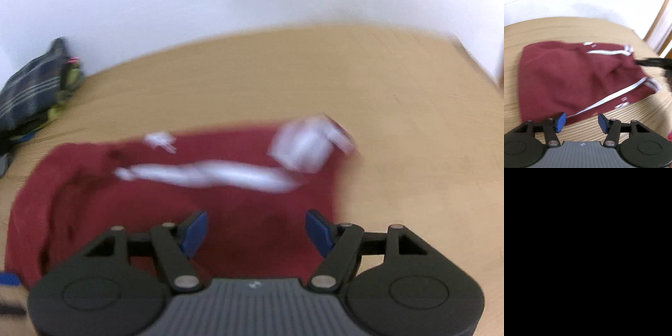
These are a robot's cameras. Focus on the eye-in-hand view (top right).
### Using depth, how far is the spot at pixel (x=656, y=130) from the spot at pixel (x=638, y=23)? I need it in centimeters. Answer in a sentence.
The distance separating the spot at pixel (x=656, y=130) and the spot at pixel (x=638, y=23) is roughly 93.2 centimeters.

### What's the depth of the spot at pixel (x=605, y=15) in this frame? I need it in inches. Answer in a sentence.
The spot at pixel (x=605, y=15) is at a depth of 23.2 inches.

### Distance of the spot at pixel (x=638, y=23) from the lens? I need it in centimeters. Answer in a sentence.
The spot at pixel (x=638, y=23) lies at roughly 71.1 centimeters from the camera.

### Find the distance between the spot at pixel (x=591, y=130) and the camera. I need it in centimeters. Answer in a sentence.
The spot at pixel (x=591, y=130) lies at roughly 16.9 centimeters from the camera.

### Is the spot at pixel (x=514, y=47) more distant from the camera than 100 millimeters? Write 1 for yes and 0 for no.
1

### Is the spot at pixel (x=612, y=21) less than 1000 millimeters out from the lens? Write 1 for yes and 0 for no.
1

